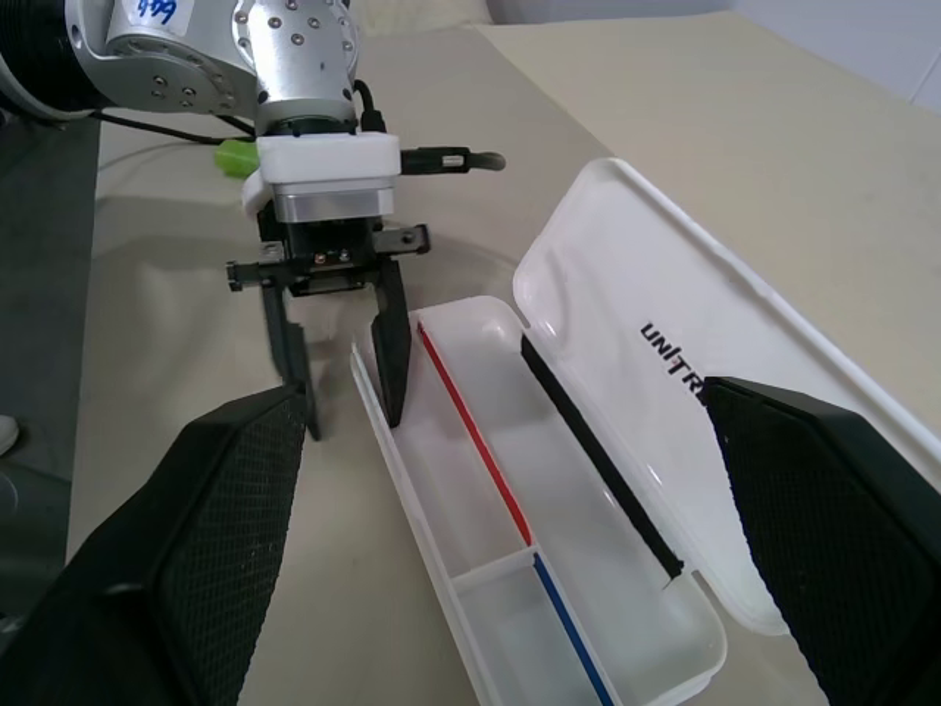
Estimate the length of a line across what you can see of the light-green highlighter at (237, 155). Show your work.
Real size: about 2.6 cm
Edge pixels: (235, 177), (239, 141)
Apparent size = sqrt((239 - 235)^2 + (177 - 141)^2) = 36 px
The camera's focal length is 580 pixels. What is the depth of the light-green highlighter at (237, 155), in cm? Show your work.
Distance from the camera = focal length * real size / apparent size = 580 * 2.6 / 36 = 41.9 cm
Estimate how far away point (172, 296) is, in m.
0.328
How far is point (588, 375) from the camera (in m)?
0.269
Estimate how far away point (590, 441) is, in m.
0.261
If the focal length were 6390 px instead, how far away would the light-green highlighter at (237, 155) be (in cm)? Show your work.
Distance from the camera = focal length * real size / apparent size = 6390 * 2.6 / 36 = 461.5 cm
